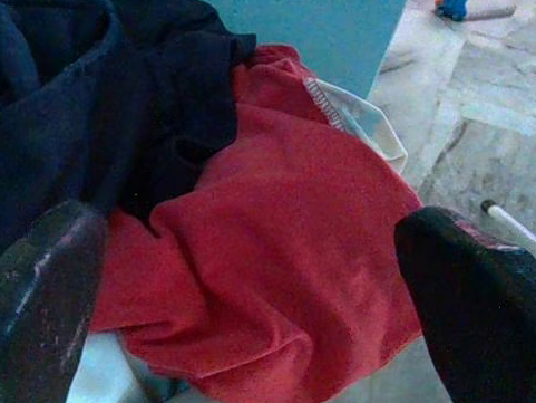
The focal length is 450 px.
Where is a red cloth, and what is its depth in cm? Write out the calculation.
Position in the image: (261, 293)
Endpoints: (180, 377), (370, 150)
Span in the image = sqrt((370 - 180)^2 + (377 - 150)^2) = 296 px
Real span: about 11.0 cm
Depth = focal length * real span / span in the image = 450 * 11.0 / 296 = 16.7 cm
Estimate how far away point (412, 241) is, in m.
0.095
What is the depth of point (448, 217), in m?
0.089
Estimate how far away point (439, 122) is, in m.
1.073
